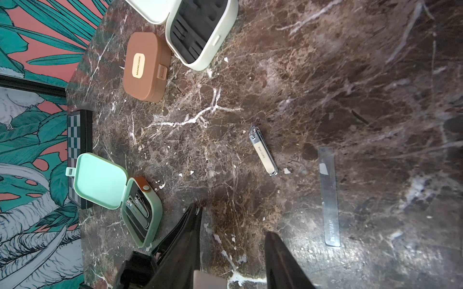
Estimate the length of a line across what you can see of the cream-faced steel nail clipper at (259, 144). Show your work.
Real size ≈ 5.8 cm
Opposite edges: (251, 127), (274, 175)
Size in pixels = √((274 − 251)² + (175 − 127)²) = 53 px
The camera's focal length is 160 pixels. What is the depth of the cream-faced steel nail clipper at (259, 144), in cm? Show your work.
Distance from the camera = focal length × real size / size in pixels = 160 × 5.8 / 53 = 17.5 cm
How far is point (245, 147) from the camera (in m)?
0.208
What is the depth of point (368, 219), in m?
0.141
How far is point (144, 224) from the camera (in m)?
0.319
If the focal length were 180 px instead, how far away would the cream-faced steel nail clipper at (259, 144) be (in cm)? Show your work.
Distance from the camera = focal length × real size / size in pixels = 180 × 5.8 / 53 = 19.7 cm
